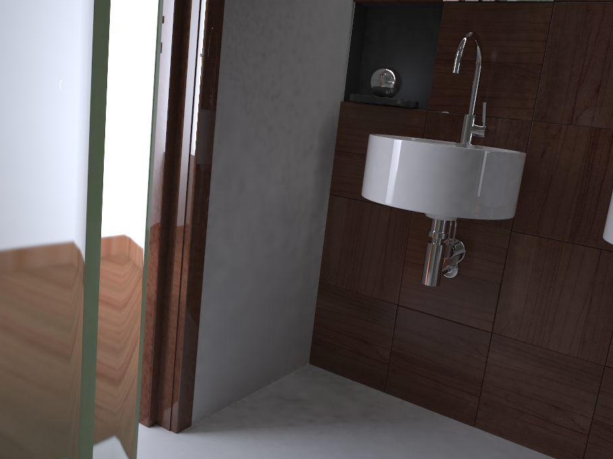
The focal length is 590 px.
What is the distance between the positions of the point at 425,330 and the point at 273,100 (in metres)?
0.87

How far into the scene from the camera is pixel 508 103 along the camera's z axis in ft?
5.57

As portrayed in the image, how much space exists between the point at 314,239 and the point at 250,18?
2.56ft

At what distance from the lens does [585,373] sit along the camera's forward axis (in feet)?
5.42

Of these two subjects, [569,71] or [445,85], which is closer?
[569,71]

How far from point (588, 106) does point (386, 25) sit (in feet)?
2.41

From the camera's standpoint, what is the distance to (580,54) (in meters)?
1.58

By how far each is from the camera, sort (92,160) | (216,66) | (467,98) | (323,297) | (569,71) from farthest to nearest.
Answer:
(323,297)
(467,98)
(569,71)
(216,66)
(92,160)

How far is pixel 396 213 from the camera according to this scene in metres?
1.93

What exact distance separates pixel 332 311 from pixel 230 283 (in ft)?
1.71

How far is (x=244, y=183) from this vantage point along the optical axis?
1669 mm

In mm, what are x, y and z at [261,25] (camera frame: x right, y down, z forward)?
(-120, -546, 1593)

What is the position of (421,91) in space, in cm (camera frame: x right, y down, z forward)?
(38, -46, 196)

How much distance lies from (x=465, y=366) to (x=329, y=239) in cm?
62

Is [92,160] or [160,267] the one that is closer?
[92,160]

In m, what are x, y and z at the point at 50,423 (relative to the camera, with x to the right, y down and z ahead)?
(-0.16, 0.12, 0.37)

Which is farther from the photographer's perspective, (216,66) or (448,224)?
(448,224)

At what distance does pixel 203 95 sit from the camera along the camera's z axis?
1464 mm

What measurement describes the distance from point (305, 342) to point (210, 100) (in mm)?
1008

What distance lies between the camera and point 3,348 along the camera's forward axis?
0.34 meters

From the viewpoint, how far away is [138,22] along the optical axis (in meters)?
0.37

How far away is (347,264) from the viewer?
2.05m

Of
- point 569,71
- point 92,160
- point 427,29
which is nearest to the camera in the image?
point 92,160
